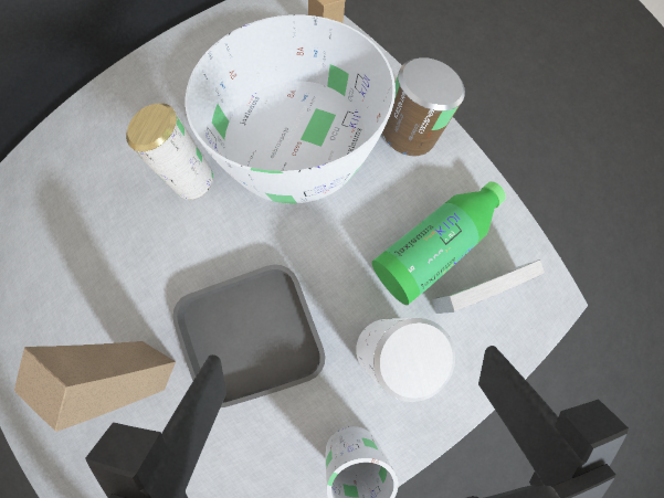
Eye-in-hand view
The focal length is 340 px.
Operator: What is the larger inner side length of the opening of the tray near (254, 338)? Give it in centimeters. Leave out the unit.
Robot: 13
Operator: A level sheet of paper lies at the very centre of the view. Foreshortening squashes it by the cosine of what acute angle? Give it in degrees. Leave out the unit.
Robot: 12
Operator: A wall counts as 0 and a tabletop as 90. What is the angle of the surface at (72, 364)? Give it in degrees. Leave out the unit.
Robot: 0
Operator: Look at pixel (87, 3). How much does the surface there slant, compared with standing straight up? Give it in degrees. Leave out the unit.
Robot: 0
